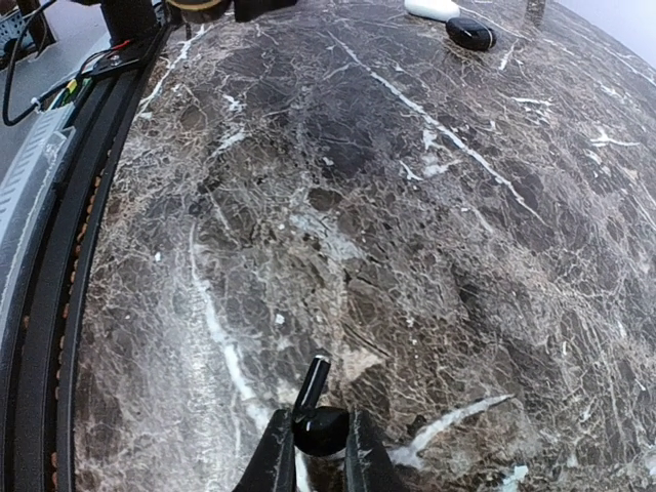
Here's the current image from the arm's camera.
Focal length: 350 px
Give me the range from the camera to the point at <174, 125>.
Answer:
22.6 centimetres
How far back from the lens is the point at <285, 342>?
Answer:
13.5 centimetres
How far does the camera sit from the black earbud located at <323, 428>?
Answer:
8.2 centimetres
